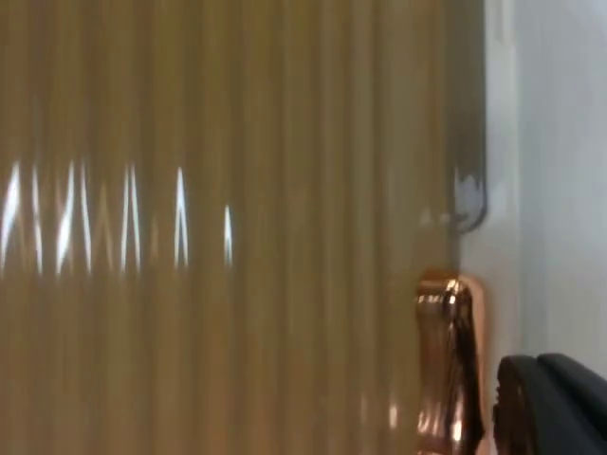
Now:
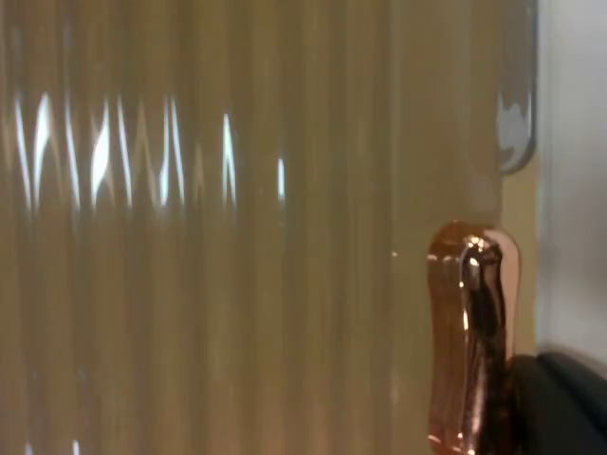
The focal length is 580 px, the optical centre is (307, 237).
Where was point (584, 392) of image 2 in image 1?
on the gripper
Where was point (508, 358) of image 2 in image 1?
on the gripper
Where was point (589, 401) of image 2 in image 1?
on the gripper
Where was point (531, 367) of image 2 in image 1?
on the gripper
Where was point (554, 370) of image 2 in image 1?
on the gripper
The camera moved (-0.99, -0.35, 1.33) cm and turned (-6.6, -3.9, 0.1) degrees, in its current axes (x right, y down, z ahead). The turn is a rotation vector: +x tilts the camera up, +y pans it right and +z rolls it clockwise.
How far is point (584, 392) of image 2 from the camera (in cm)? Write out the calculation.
Same point in image 1: it moves with the camera, so can't triangulate
Depth by eye ≈ 10.1 cm
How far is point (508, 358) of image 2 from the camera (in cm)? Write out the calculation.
Same point in image 1: it moves with the camera, so can't triangulate
Depth by eye ≈ 11.6 cm
